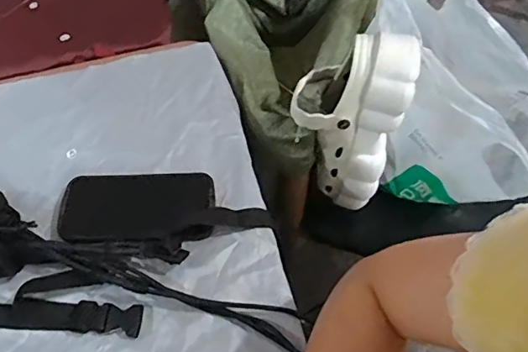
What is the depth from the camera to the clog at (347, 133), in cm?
64.8
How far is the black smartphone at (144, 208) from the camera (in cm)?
54.3
